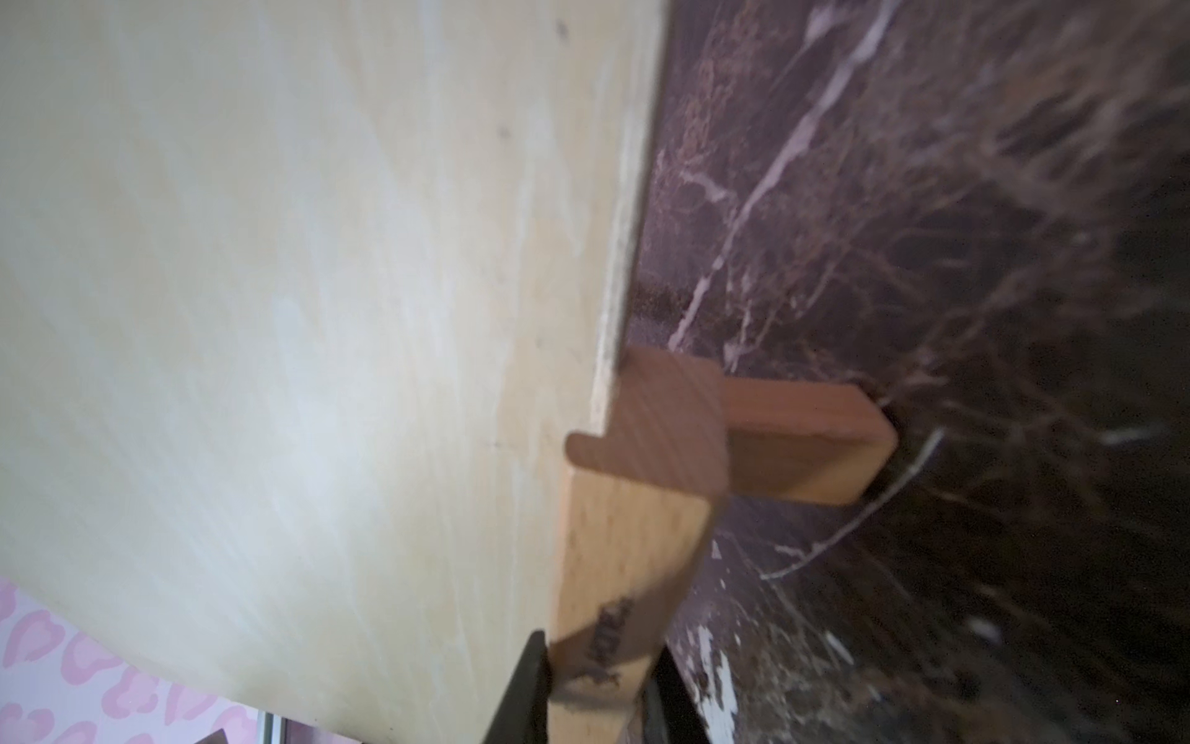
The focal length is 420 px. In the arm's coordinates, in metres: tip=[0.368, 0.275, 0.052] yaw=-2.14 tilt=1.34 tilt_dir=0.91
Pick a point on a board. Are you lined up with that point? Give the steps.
Board: at (320, 203)
Going straight down, the gripper lands at: (787, 577)
Gap right in the picture ≈ 0.003 m
Gap up in the picture ≈ 0.081 m
Picture right, in the arm's axes = (cos(yaw), sin(yaw)) = (cos(-2.14), sin(-2.14)) = (-0.539, -0.842)
Picture up, in the arm's axes = (-sin(yaw), cos(yaw)) = (0.842, -0.539)
Move = gap right · picture right + gap up · picture up = 0.003 · (-0.539, -0.842) + 0.081 · (0.842, -0.539) = (0.067, -0.046) m
New position = tip + move = (0.368, 0.275) + (0.067, -0.046) = (0.435, 0.229) m
Distance to move = √(0.067² + (-0.046)²) = 0.081 m
Lined up (within 0.02 m)? 0.081 ≥ 0.02, so no
